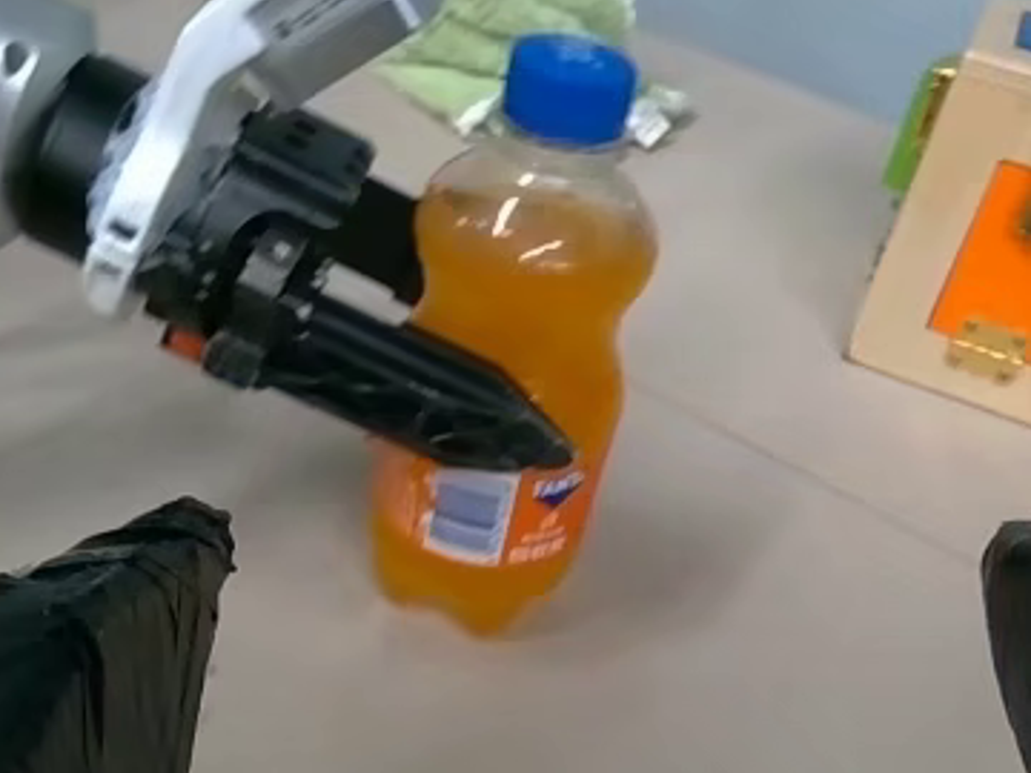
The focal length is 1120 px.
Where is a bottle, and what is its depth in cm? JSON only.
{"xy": [534, 227], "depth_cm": 23.7}
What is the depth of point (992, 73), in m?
0.37
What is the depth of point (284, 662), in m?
0.27
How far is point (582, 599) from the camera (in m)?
0.30
